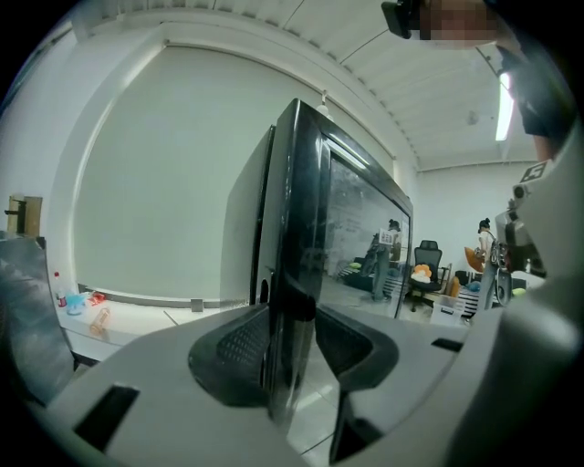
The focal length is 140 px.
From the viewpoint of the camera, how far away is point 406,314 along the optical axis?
1.504m

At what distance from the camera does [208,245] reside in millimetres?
763

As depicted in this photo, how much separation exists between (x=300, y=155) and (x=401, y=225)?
24.3 cm

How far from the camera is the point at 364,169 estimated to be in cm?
14.2

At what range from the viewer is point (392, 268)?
20.9 centimetres

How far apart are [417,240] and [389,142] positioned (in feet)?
6.374

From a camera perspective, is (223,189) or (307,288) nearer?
(307,288)

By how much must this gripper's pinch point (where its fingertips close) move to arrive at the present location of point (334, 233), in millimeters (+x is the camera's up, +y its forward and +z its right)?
(56, 20, 36)

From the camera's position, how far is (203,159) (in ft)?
2.307

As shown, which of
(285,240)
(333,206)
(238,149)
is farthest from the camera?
(238,149)

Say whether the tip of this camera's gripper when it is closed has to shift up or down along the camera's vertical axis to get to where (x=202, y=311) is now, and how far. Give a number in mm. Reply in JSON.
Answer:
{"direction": "down", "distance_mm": 426}

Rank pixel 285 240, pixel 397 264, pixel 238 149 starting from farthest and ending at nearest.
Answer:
1. pixel 238 149
2. pixel 397 264
3. pixel 285 240

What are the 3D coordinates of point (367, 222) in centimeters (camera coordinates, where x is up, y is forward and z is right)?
(1.8, 15.1, 9.4)

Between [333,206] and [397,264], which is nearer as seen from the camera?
[333,206]

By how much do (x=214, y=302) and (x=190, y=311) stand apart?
17.2cm

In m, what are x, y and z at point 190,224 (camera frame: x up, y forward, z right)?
(0.071, 0.705, -0.573)

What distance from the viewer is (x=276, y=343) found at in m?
0.101

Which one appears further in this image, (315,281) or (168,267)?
(168,267)

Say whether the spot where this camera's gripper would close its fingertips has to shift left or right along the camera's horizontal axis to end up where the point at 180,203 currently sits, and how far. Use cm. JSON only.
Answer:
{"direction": "left", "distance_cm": 63.3}

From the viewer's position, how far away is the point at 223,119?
0.725 m

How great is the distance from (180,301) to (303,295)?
0.966 metres

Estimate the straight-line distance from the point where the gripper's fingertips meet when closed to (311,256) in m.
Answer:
0.039

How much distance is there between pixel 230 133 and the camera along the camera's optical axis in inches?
30.06

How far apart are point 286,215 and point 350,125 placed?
2.013 meters

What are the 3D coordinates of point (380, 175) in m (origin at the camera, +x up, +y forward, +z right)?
(0.083, 0.158, 0.124)

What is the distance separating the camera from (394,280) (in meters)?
0.222

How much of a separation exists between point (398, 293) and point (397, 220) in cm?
16.8
